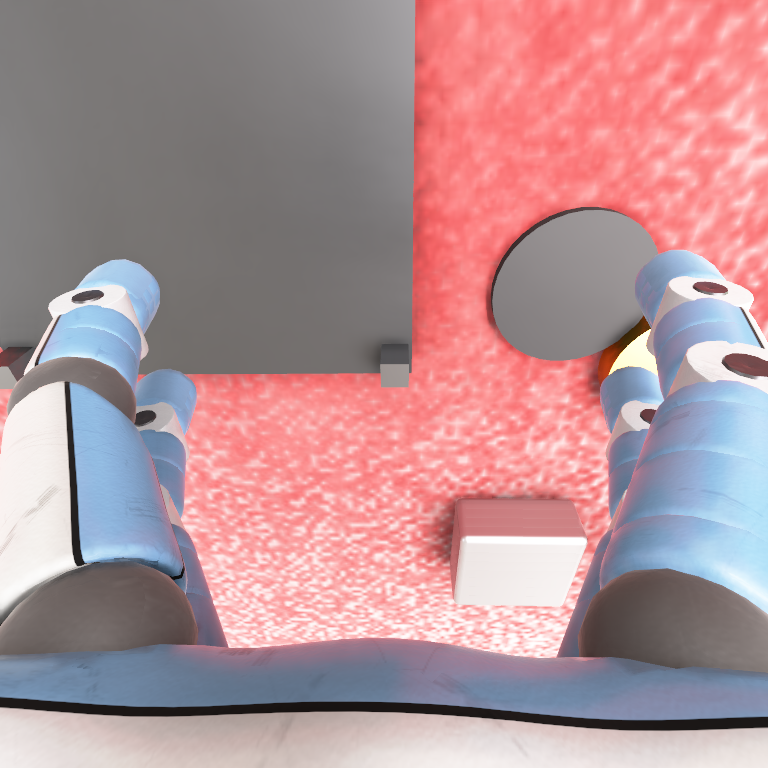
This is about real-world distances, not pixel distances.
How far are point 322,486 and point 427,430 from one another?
0.321 feet

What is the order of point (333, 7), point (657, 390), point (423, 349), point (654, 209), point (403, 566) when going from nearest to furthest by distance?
1. point (657, 390)
2. point (333, 7)
3. point (654, 209)
4. point (423, 349)
5. point (403, 566)

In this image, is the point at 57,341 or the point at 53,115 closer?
the point at 57,341

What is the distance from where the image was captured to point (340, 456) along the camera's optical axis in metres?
0.324

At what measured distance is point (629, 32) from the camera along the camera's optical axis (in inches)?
7.06

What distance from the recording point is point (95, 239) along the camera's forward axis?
221 millimetres

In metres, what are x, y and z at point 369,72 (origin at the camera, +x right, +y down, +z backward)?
(-0.006, -0.124, -0.178)

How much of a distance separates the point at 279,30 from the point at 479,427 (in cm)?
23.7

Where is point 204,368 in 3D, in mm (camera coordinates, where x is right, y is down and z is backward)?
(-107, -9, -264)

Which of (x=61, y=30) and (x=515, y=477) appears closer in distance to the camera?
(x=61, y=30)

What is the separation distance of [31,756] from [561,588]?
37.8 centimetres

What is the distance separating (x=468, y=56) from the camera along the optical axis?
0.186m

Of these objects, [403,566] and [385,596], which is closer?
[403,566]

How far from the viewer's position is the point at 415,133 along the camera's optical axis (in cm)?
20.3

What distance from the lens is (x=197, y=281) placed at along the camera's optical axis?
232mm

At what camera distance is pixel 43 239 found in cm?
22.2

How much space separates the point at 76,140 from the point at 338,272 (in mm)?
126

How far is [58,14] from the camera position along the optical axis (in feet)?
0.558

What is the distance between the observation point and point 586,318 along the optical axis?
0.810 ft

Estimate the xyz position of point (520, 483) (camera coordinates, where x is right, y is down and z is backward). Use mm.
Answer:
(103, 75, -335)

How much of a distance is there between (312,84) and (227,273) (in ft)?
0.314

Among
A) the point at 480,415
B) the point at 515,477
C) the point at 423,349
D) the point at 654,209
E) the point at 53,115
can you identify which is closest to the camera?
the point at 53,115
